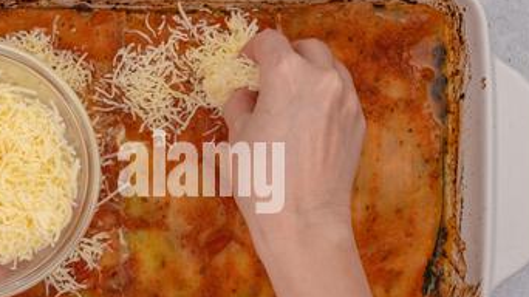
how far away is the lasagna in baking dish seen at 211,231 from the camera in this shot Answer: 82.5 cm
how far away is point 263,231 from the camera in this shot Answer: 76.7 cm
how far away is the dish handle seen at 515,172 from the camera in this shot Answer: 84.8 cm
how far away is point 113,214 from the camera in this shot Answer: 82.0 cm
